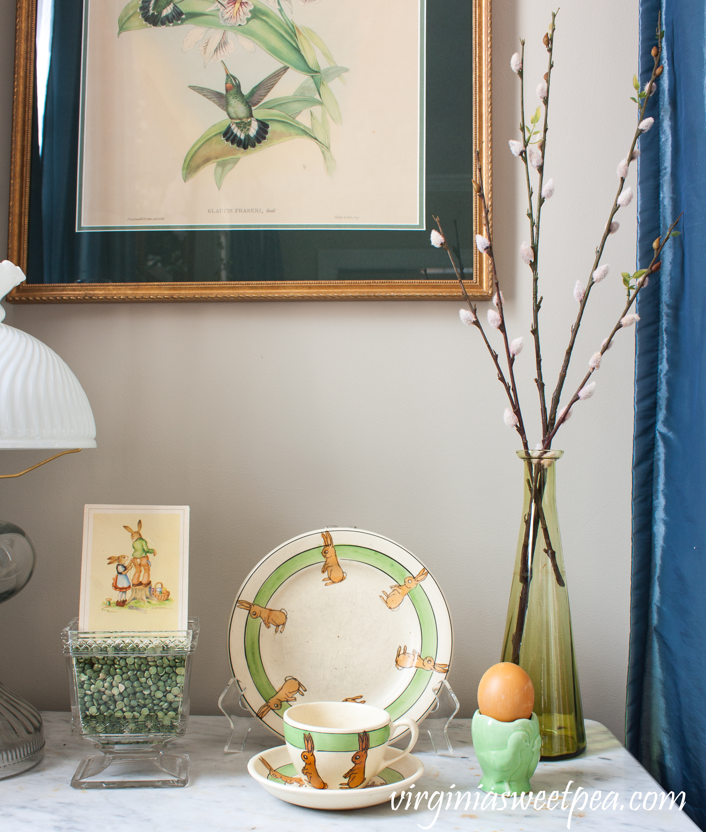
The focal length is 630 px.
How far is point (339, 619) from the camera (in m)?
0.83
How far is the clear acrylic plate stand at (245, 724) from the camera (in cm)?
82.2
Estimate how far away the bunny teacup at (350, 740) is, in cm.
62.8
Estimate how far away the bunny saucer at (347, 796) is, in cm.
64.0
